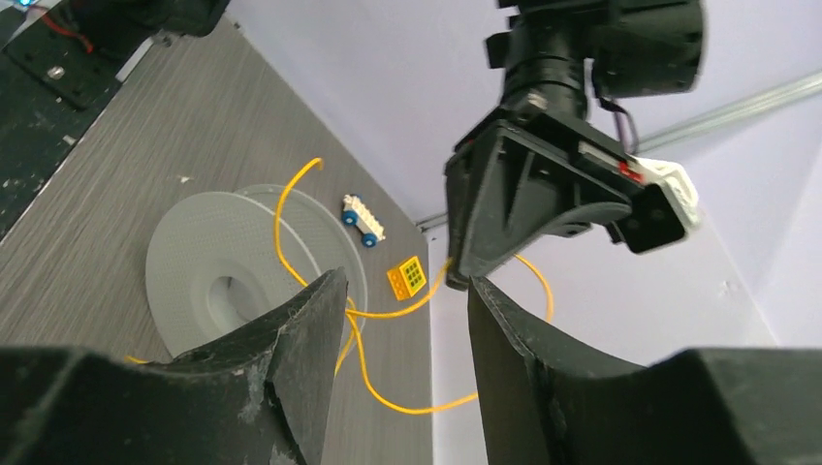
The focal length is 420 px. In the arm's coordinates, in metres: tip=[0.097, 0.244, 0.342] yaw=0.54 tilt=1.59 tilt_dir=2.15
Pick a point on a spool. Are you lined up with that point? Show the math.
Spool: at (218, 278)
Spot straight below the gripper: left of the image
Offset right in the image ≈ 0.066 m
Offset up in the image ≈ 0.127 m
Image right, in the arm's axes = (cos(yaw), sin(yaw)) = (cos(0.54), sin(0.54)) = (0.858, 0.514)
Image up, in the arm's axes = (-sin(yaw), cos(yaw)) = (-0.514, 0.858)
Move = offset right × image right + offset up × image up = 0.066 × (0.858, 0.514) + 0.127 × (-0.514, 0.858) = (-0.009, 0.143) m
New position = tip + move = (0.097, 0.244) + (-0.009, 0.143) = (0.088, 0.387) m
Length of the move = √((-0.009)² + 0.143²) = 0.143 m
Lined up (within 0.02 m)? 0.143 ≥ 0.02, so no
